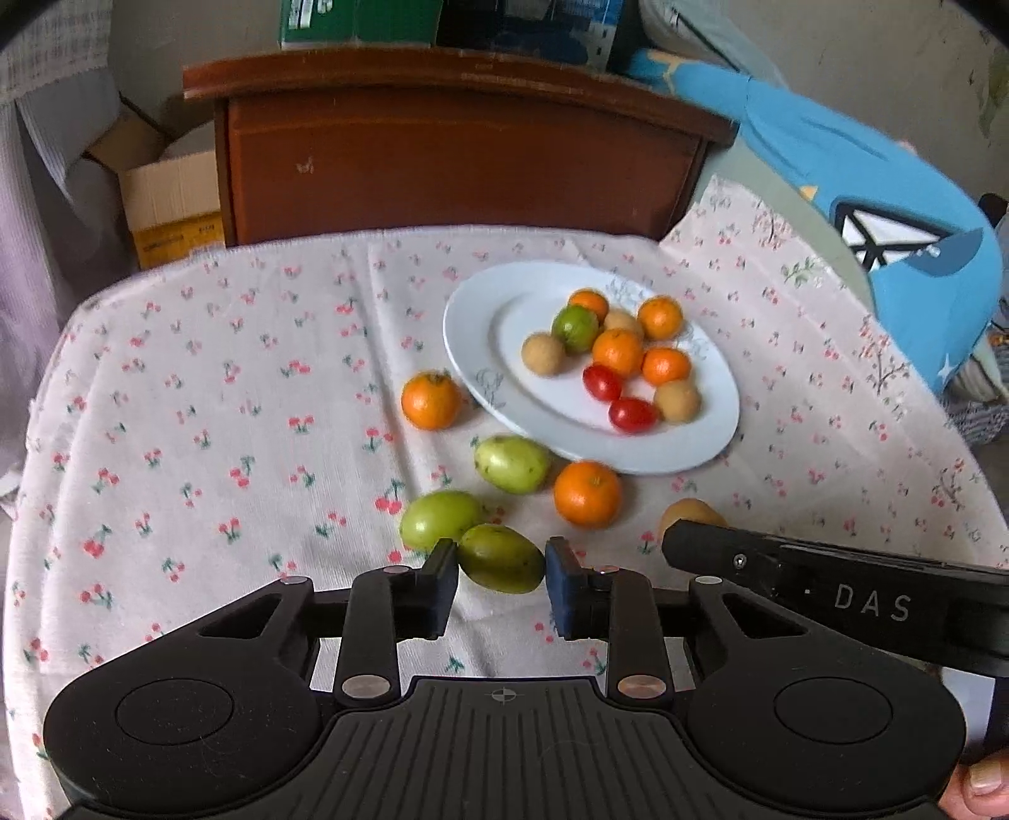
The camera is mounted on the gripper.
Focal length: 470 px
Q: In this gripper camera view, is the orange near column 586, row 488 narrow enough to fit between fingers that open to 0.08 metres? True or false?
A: True
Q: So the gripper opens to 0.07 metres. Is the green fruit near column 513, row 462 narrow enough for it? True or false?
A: True
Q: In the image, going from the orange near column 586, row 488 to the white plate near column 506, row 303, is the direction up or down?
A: Up
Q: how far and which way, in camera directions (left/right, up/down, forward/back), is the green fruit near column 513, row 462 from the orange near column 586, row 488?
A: Left by 0.033 metres / up by 0.012 metres / forward by 0.007 metres
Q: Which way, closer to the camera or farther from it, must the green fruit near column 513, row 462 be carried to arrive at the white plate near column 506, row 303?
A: Farther
